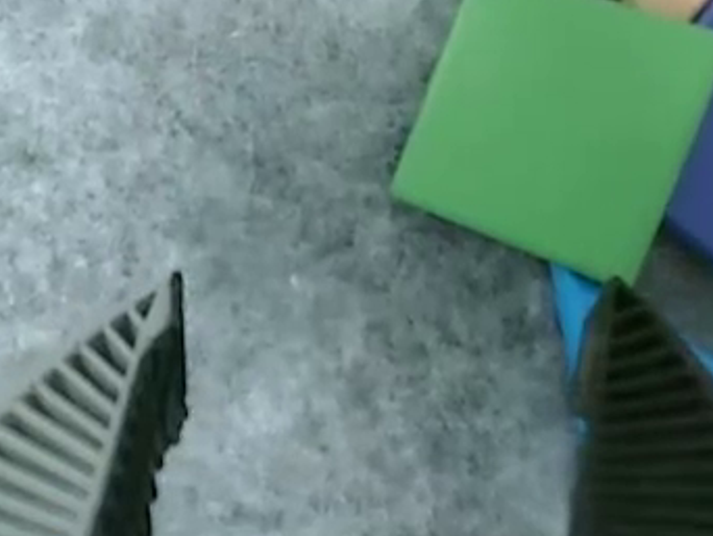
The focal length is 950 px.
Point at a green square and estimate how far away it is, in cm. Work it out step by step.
Location: (563, 122)
Opposite edges: (435, 66), (680, 166)
Span in the image = √((680 - 435)² + (166 - 66)²) = 265 px
True span ≈ 3.4 cm
Distance = focal length × true span / span in the image = 950 × 3.4 / 265 = 12.2 cm
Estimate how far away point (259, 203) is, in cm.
14.2
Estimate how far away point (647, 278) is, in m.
0.140
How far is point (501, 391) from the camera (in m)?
0.142
